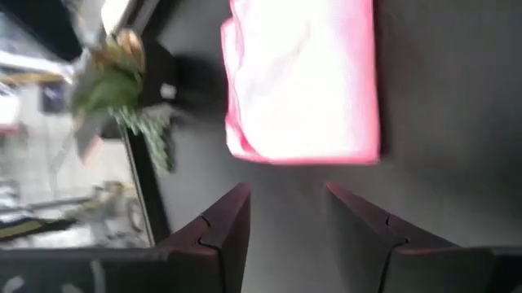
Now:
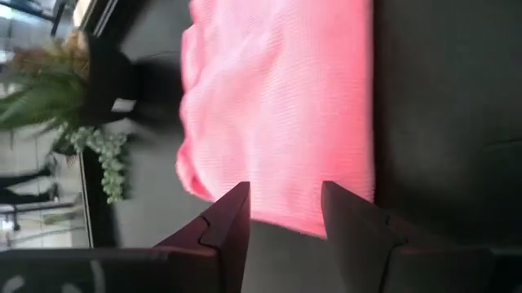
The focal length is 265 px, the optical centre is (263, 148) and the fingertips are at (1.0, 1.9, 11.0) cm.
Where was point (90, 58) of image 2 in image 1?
[143, 52]
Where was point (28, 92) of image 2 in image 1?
[101, 83]
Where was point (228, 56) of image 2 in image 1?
[264, 47]
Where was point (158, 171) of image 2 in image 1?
[199, 148]
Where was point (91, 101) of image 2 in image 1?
[146, 88]
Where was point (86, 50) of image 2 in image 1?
[138, 45]
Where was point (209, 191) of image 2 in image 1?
[255, 150]
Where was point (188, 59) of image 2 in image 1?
[228, 48]
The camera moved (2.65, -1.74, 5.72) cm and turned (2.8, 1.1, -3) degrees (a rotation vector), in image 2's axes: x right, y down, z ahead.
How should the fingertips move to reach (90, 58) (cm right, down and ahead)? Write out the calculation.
Match in image 1: (143, 52)
Lens distortion: small
Corrected for the turn = (143, 52) rotated by (-2.8, -1.1, 3) degrees = (144, 59)
Shift in x = 144 - 90 = 54 px
Pixels from centre = 144 - 263 = -119 px
Depth = (focal length · move right - pixels from centre · move ahead) / shift = (265 · 2.65 - (-119) · 5.72) / 54 = (702.25 - (-680.68)) / 54 = 1382.93 / 54 = 25.6 cm
Right of the camera ≈ -16.9 cm
Down from the camera ≈ -8.9 cm
Offset = (right, down, depth) - fingertips = (-16.9, -8.9, 25.6) - (1.0, 1.9, 11.0) = (-17.9, -10.8, 14.6) cm
If I closed now, would that point be between the fingertips? no
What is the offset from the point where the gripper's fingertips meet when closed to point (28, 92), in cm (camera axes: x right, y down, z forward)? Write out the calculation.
Match in image 1: (101, 83)
Lens distortion: small
Corrected for the turn = (101, 83) rotated by (-2.8, -1.1, 3) degrees = (99, 87)
Shift in x = 99 - 28 = 71 px
Pixels from centre = 99 - 263 = -164 px
Depth = (focal length · move right - pixels from centre · move ahead) / shift = (265 · 2.65 - (-164) · 5.72) / 71 = (702.25 - (-938.08)) / 71 = 1640.33 / 71 = 23.1 cm
Right of the camera ≈ -20.8 cm
Down from the camera ≈ -5.0 cm
Offset = (right, down, depth) - fingertips = (-20.8, -5.0, 23.1) - (1.0, 1.9, 11.0) = (-21.8, -6.9, 12.1) cm
If I closed now, would that point be between the fingertips? no
